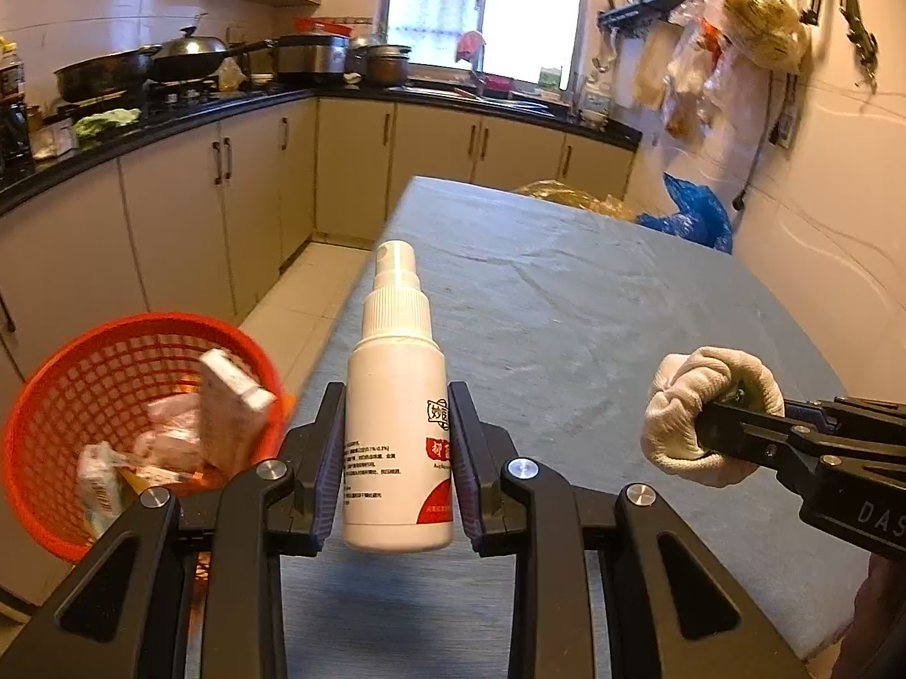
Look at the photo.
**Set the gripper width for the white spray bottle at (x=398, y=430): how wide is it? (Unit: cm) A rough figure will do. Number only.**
3

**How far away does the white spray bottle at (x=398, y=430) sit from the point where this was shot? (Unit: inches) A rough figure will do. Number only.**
4

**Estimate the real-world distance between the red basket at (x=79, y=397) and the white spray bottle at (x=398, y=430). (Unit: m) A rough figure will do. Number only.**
0.30

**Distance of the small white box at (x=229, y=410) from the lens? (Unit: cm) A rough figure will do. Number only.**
20

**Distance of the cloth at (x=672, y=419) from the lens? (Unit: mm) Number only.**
119

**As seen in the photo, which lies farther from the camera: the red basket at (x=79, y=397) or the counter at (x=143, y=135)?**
counter

